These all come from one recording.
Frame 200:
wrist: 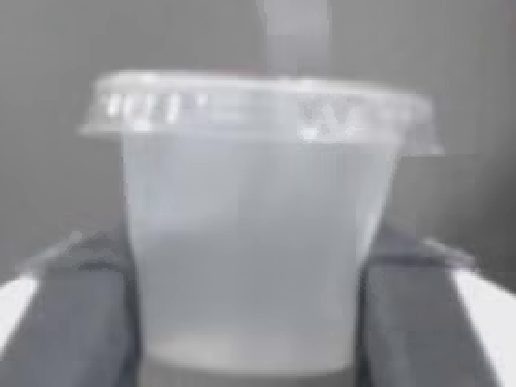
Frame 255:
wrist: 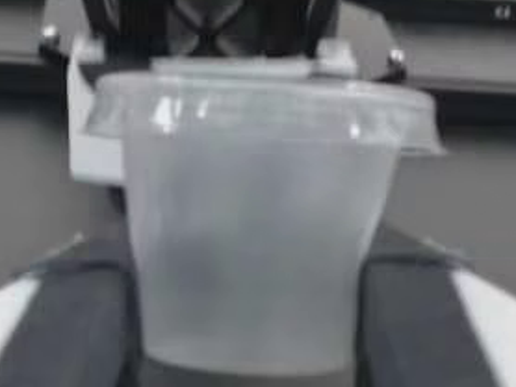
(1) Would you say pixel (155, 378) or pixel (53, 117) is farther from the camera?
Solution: pixel (53, 117)
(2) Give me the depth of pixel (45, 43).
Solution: roughly 0.637 m
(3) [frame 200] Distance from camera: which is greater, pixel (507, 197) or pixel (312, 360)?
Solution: pixel (507, 197)
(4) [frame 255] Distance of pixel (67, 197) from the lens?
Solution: roughly 0.536 m
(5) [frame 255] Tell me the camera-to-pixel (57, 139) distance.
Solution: roughly 0.596 m
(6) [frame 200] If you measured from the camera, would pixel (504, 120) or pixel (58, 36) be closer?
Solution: pixel (504, 120)
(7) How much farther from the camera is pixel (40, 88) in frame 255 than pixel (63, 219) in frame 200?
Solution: 0.348 m
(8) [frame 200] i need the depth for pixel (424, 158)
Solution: roughly 0.278 m
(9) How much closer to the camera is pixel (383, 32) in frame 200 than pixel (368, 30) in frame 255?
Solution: 0.382 m
